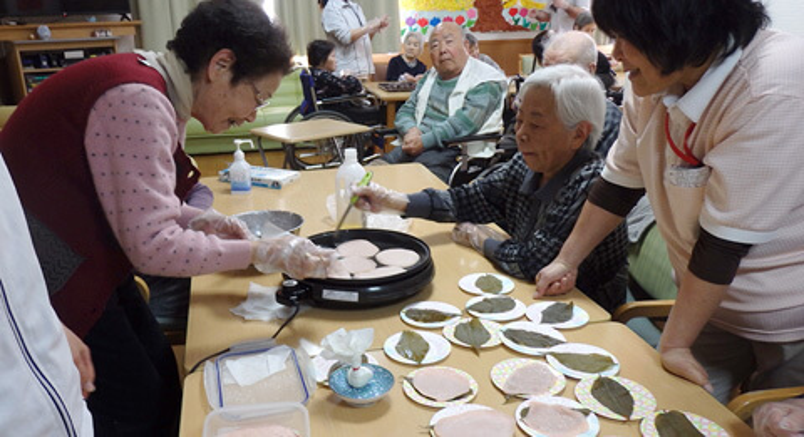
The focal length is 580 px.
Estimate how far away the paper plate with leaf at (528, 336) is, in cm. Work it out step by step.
Edges: (499, 329), (564, 343)
Real size ≈ 14.3 cm
Size in the image = √((564 - 499)² + (343 - 329)²) = 66 px
Distance = focal length · real size / size in the image = 580 · 14.3 / 66 = 125.7 cm
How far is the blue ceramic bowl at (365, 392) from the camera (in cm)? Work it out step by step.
Edges: (328, 384), (394, 377)
Real size ≈ 12.0 cm
Size in the image = √((394 - 328)² + (384 - 377)²) = 66 px
Distance = focal length · real size / size in the image = 580 · 12.0 / 66 = 105.5 cm
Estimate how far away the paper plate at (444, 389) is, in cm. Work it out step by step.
Edges: (403, 391), (477, 383)
Real size ≈ 13.5 cm
Size in the image = √((477 - 403)² + (391 - 383)²) = 74 px
Distance = focal length · real size / size in the image = 580 · 13.5 / 74 = 105.8 cm
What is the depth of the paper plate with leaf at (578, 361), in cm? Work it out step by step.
Edges: (547, 361), (618, 361)
Real size ≈ 14.3 cm
Size in the image = 618 - 547 = 71 px
Distance = focal length · real size / size in the image = 580 · 14.3 / 71 = 116.8 cm
